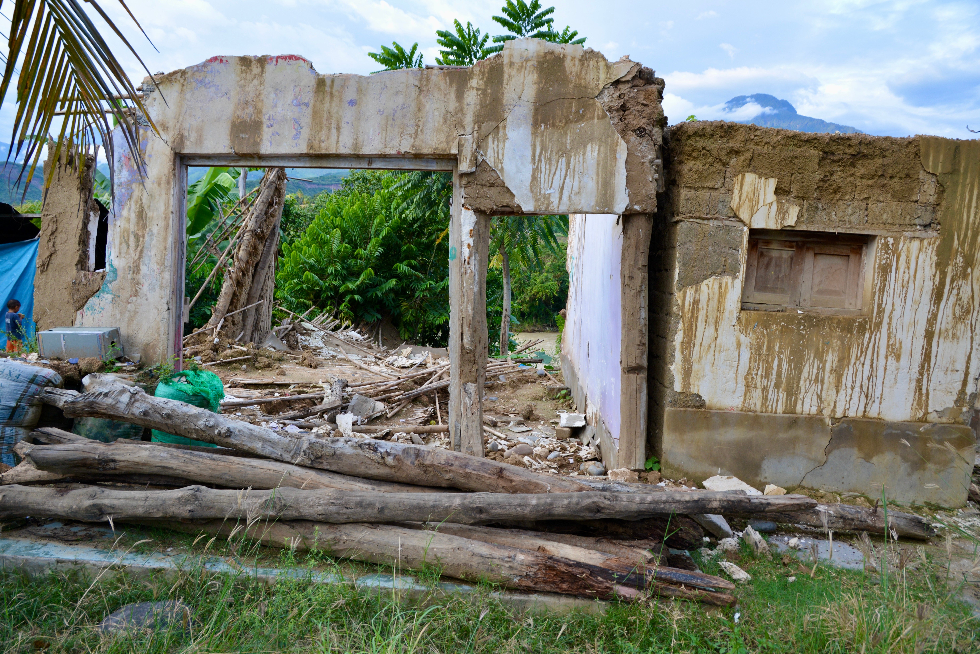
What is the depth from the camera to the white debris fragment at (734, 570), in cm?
364.3
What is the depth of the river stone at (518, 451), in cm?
619.1
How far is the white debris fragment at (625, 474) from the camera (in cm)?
514.1
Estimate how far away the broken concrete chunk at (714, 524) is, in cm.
410.2
